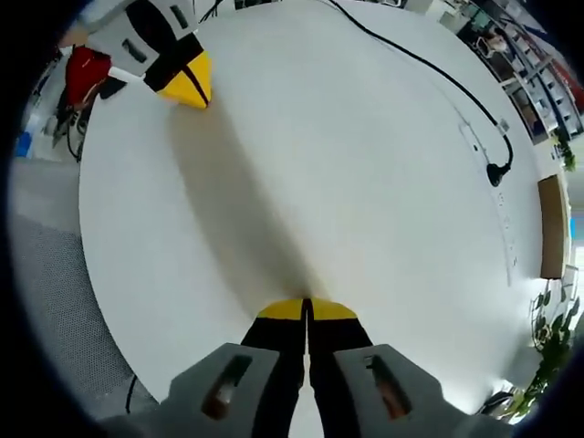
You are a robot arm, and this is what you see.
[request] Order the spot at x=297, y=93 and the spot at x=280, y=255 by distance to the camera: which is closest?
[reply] the spot at x=280, y=255
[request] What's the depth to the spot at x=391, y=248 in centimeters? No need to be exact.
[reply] 16 centimetres
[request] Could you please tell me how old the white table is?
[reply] Sorry, the photo can't show its age.
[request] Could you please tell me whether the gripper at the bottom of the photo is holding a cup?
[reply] No, the gripper isn't holding a cup.
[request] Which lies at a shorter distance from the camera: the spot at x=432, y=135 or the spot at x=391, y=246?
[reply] the spot at x=391, y=246
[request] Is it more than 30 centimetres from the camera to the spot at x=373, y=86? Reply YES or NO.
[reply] NO
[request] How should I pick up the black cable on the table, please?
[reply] Please grip it gently by its plug.
